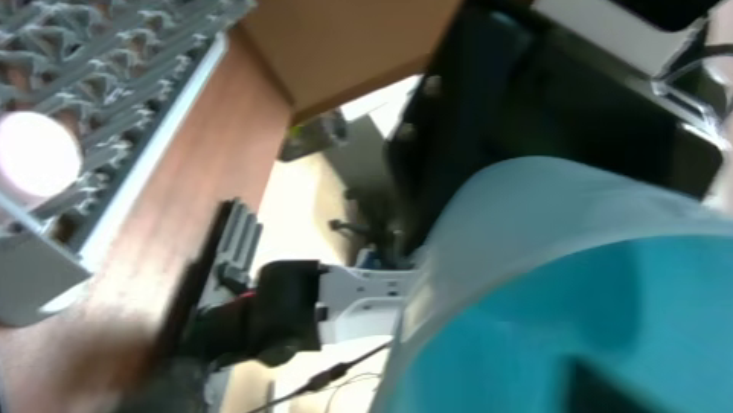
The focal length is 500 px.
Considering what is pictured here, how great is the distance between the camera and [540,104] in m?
0.166

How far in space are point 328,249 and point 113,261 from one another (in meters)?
2.127

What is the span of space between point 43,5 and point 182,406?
53.6 cm

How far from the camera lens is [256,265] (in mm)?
659

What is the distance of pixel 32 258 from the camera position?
1.086 ft

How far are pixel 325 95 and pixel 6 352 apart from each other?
0.668 meters

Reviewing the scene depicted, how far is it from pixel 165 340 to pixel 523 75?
1.519 feet

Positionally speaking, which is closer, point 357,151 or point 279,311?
point 279,311

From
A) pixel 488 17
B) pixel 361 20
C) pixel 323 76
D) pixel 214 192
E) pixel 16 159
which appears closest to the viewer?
pixel 488 17

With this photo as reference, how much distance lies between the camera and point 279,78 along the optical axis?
917 millimetres

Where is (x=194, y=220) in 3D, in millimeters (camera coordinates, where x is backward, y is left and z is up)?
(-601, 206, -16)

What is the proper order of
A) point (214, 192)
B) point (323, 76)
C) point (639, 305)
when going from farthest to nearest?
1. point (323, 76)
2. point (214, 192)
3. point (639, 305)

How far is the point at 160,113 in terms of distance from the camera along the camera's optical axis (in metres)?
0.575

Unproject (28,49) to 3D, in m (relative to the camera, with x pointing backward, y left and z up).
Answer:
(-0.460, 0.310, 0.144)

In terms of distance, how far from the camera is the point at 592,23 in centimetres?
16.8

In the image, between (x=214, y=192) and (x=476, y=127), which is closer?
(x=476, y=127)

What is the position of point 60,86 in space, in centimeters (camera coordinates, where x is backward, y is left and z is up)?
(-47.4, 29.0, 11.4)

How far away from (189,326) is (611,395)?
0.494m

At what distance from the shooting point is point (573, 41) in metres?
0.163

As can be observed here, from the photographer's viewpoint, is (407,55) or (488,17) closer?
(488,17)

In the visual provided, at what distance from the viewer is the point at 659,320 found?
114 mm

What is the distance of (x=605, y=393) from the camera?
0.242 ft

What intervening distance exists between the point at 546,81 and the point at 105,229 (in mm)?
412
